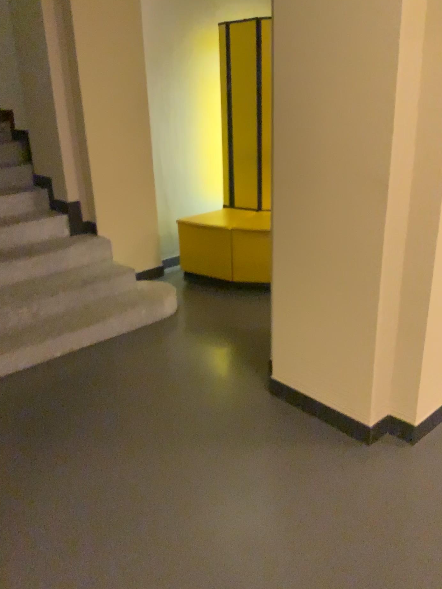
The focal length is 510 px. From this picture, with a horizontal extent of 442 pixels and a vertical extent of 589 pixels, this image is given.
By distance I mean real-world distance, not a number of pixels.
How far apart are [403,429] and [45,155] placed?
125 inches

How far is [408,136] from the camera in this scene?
179 cm

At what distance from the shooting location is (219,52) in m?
4.01

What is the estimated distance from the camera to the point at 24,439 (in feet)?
7.48

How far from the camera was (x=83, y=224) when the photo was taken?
12.7ft

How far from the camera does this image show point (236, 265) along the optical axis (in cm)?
389

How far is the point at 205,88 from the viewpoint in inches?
166

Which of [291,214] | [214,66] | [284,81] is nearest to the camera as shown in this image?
[284,81]

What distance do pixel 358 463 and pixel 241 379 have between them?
0.81 metres

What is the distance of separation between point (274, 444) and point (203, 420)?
366 mm

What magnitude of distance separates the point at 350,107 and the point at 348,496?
140 centimetres

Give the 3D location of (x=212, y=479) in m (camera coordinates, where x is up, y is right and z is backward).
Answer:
(-0.72, -0.03, -2.00)

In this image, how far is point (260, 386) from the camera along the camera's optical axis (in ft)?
8.57

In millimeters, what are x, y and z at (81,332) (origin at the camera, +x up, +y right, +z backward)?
(-225, -840, -3075)

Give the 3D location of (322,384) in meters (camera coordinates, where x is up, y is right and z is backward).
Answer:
(-0.40, 0.45, -2.28)

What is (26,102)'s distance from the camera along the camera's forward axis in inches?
151

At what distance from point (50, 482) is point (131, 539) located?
0.47 m

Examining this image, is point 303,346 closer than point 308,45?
No

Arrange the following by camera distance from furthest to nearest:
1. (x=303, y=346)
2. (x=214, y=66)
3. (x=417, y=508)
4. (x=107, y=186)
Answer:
(x=214, y=66), (x=107, y=186), (x=303, y=346), (x=417, y=508)

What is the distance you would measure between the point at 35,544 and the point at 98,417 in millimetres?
727

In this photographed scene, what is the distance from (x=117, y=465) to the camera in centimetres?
210

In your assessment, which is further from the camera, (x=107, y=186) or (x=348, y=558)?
(x=107, y=186)

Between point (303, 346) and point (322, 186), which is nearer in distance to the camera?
point (322, 186)
